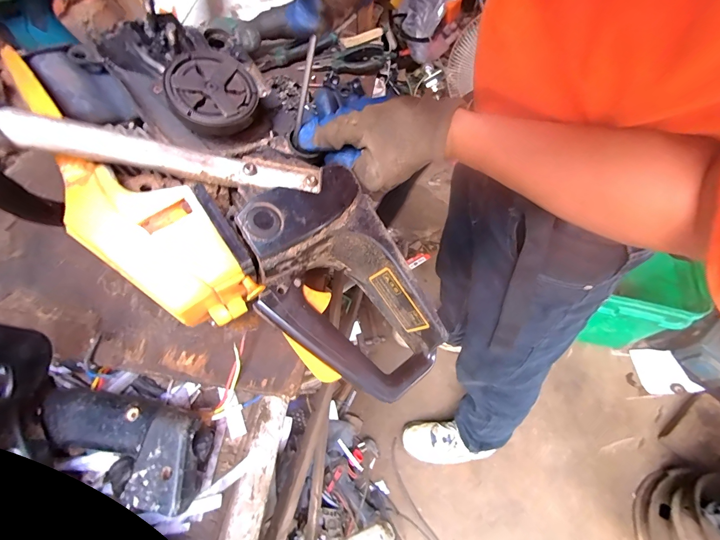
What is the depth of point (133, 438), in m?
0.26
